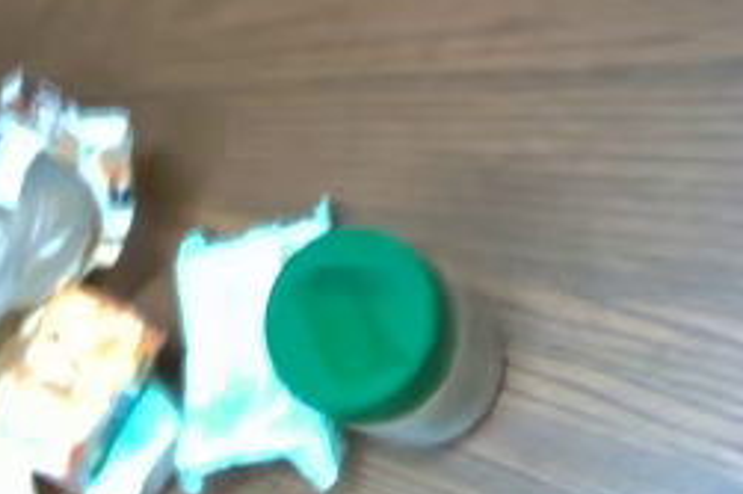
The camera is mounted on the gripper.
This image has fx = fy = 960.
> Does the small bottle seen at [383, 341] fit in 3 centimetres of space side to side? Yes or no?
no
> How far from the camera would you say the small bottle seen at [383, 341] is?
32.3 centimetres
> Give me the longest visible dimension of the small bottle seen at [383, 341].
9.5 centimetres
